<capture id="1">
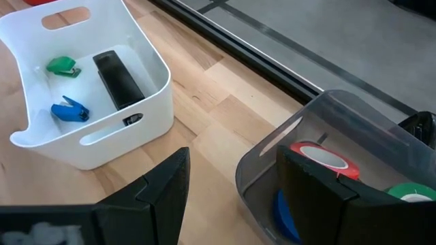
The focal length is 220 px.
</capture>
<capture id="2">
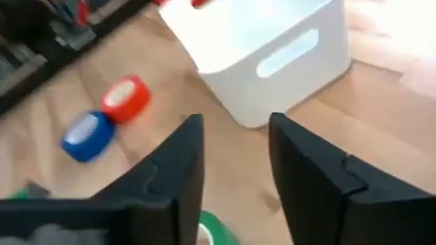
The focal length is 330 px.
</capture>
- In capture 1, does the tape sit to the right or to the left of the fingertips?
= right
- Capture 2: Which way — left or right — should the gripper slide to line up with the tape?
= left
